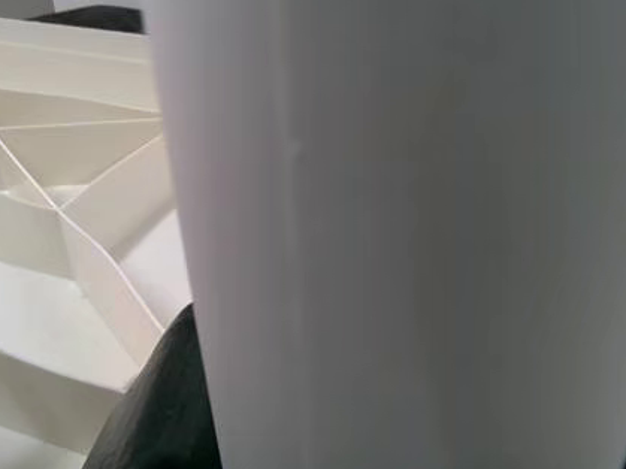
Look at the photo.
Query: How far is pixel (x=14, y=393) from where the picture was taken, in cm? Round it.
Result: 19
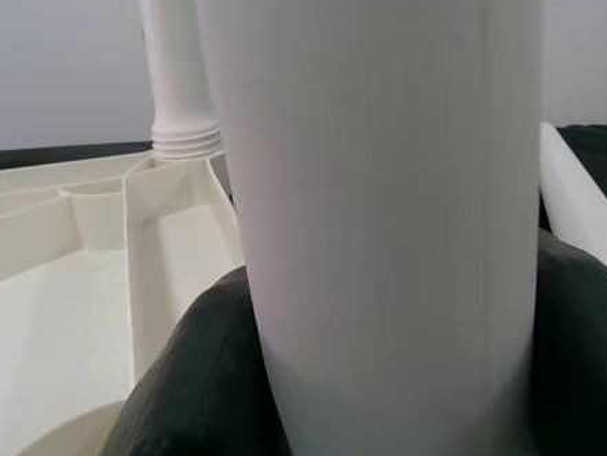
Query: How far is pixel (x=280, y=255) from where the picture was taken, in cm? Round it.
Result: 6
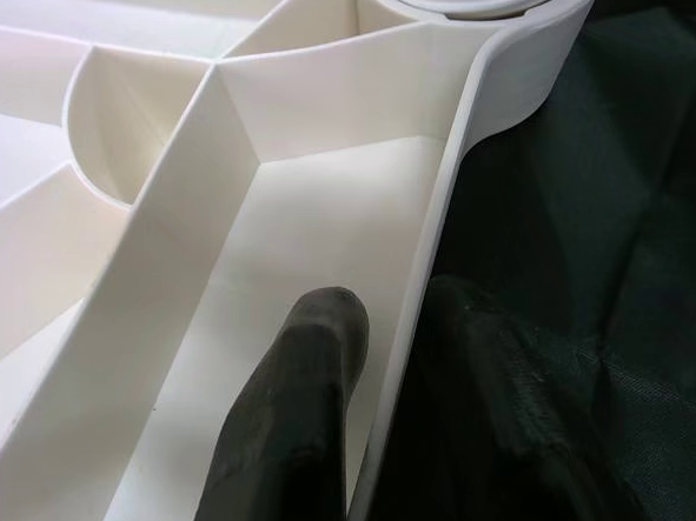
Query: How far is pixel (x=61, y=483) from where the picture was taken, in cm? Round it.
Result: 10
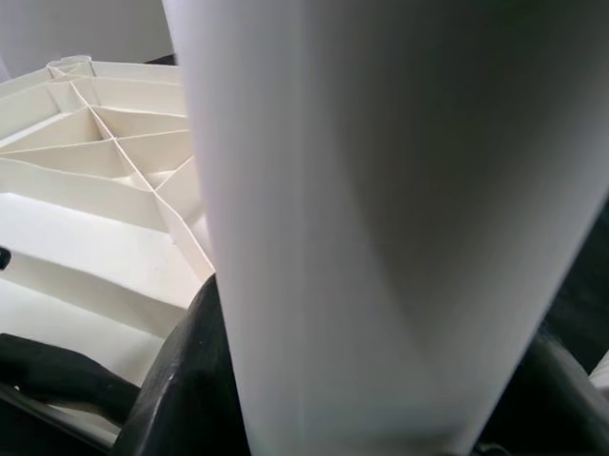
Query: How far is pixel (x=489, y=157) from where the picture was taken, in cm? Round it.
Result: 4
